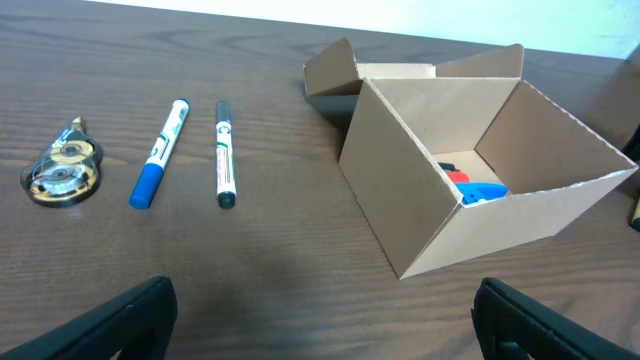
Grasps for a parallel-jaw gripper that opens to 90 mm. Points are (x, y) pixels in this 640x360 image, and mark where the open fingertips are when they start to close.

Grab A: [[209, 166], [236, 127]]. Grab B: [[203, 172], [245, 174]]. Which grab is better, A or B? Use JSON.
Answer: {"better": "B", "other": "slips"}

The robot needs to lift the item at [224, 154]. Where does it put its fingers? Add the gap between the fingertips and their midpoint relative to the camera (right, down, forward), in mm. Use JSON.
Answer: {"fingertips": [[205, 151], [243, 151]], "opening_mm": 35, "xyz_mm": [-94, -28, 312]}

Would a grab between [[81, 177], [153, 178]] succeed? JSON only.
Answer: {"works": false, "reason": "finger_hits_object"}

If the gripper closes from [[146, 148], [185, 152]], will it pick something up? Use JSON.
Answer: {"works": true}

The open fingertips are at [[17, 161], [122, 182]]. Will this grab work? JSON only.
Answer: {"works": true}

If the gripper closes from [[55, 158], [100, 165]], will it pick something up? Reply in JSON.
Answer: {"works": false, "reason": "too_narrow"}

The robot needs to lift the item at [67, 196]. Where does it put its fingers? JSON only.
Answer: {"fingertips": [[37, 154], [118, 168]]}

